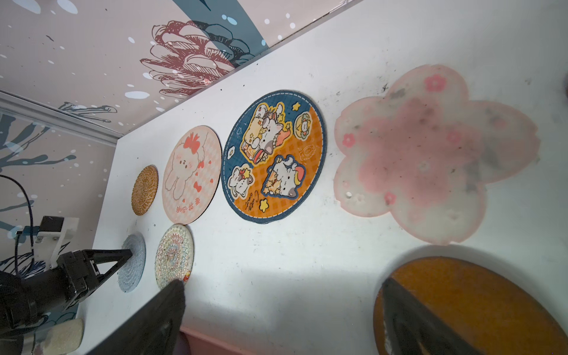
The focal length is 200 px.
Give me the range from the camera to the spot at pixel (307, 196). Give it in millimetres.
About 237 mm from the camera.

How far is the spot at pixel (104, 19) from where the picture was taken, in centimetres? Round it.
The spot at pixel (104, 19) sits about 34 cm away.

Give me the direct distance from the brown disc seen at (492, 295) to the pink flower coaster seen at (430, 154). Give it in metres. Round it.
Approximately 0.10 m.

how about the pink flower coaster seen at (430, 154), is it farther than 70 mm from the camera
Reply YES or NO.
YES

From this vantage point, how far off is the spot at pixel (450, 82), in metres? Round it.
0.18 m or so.

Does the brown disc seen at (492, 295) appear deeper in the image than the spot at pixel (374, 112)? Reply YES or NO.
NO

